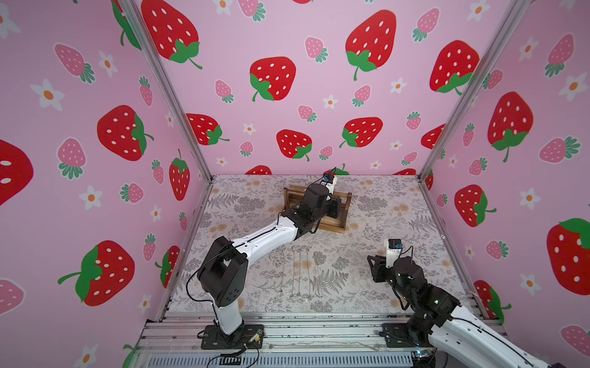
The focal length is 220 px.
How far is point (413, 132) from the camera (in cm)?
106.2
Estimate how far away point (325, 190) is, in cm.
65.7
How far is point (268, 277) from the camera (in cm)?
88.9
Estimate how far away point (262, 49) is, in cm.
81.4
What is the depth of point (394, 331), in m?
0.760
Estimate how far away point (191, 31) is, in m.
0.762
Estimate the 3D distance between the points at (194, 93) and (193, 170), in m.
0.367
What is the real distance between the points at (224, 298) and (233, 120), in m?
0.805
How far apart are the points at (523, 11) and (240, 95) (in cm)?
98.9
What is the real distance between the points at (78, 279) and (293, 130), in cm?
88.8
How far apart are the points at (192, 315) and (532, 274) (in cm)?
111.6
